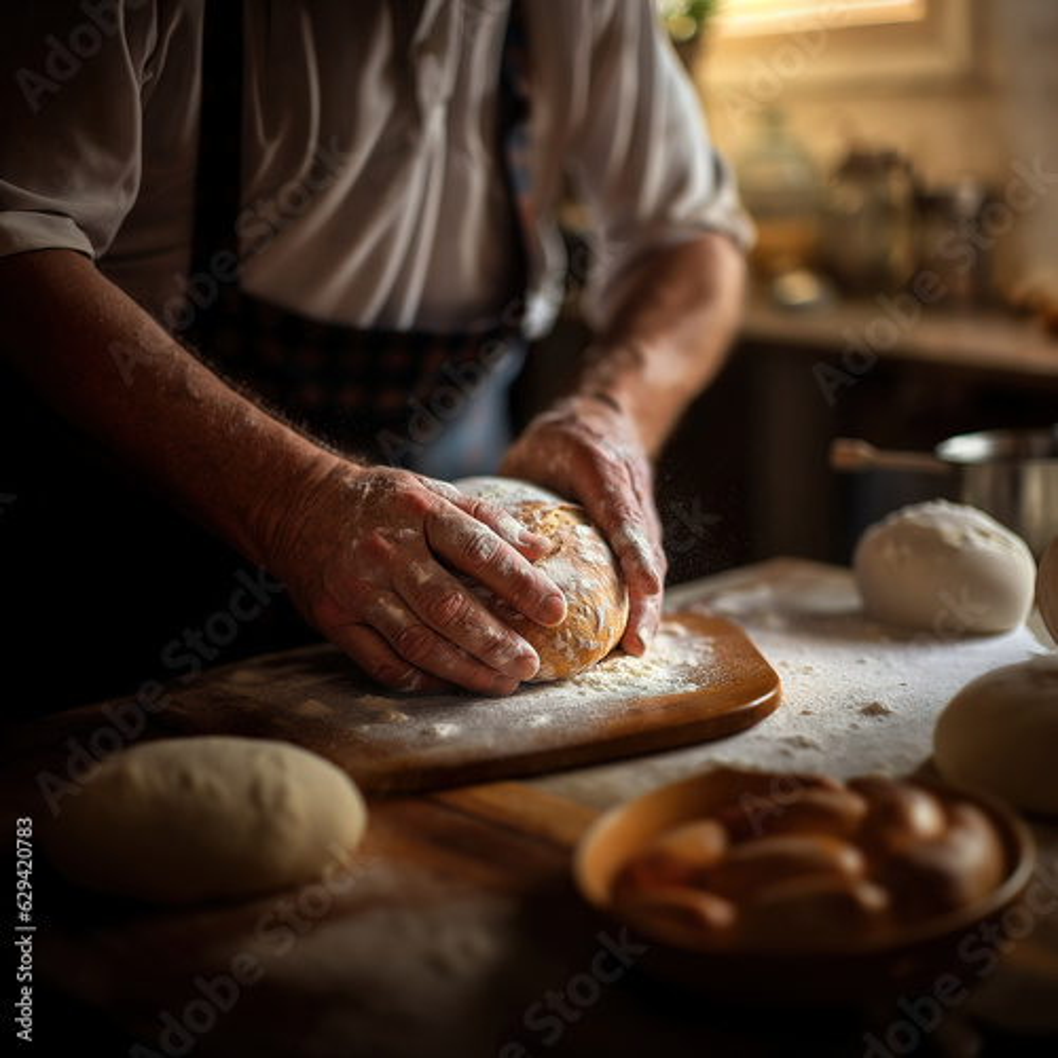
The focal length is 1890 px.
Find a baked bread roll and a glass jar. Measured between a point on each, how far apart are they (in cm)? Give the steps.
Baked bread roll: at (568, 574), depth ≈ 118.6 cm
Glass jar: at (779, 197), depth ≈ 238.5 cm
Offset in the image plane ≈ 53.4 cm
Depth offset = 238.5 - 118.6 = 119.9 cm
Distance = √(offset in the image plane² + depth offset²) = √(53.4² + 119.9²) = 131.3 cm
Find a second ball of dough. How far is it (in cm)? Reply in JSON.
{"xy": [206, 822], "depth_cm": 95.8}
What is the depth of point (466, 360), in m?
1.463
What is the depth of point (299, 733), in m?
1.116
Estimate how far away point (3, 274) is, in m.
1.159
